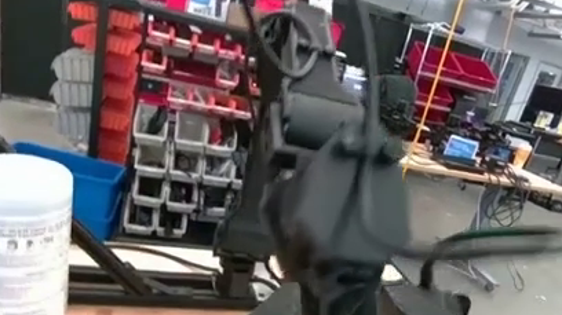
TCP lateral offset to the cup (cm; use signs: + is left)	29
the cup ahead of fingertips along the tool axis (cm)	31
